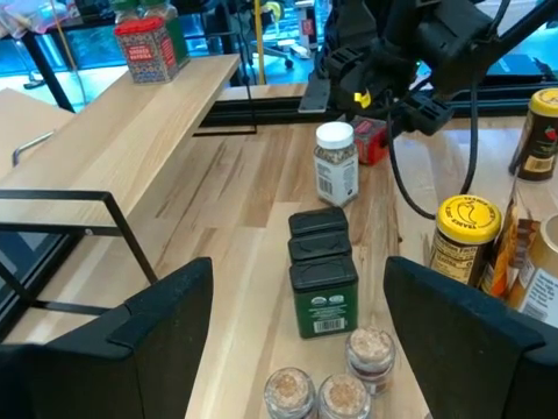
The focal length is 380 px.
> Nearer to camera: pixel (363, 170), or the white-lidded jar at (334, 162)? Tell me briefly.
The white-lidded jar at (334, 162), it seems.
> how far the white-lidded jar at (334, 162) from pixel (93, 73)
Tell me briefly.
Looks like 359.3 cm.
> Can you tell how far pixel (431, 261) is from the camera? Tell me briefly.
Maybe 37.1 cm.
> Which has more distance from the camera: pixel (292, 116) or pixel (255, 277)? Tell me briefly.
I think pixel (292, 116).
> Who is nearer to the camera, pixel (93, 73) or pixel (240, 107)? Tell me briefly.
Pixel (240, 107) is closer to the camera.
